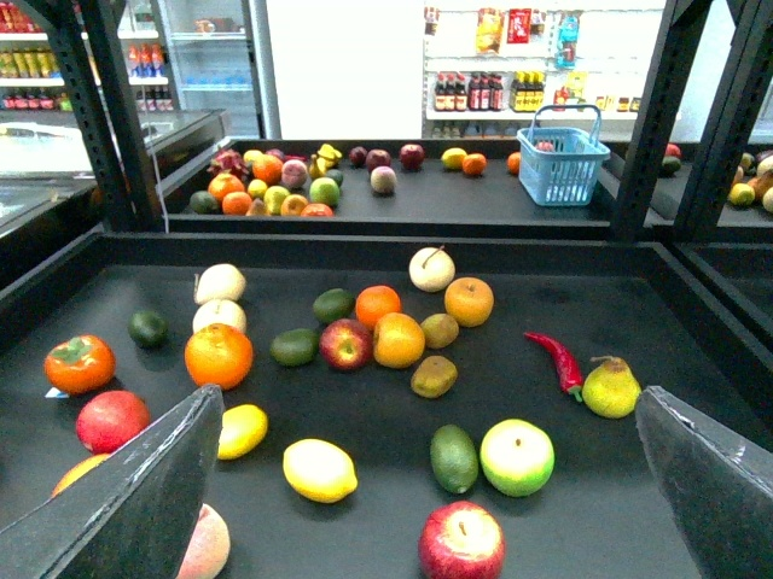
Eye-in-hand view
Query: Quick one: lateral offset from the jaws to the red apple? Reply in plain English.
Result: Around 6.3 centimetres to the right.
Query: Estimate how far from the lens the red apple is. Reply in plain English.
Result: Approximately 45.3 centimetres.
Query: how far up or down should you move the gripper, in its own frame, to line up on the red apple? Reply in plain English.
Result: Approximately 36.0 centimetres down.
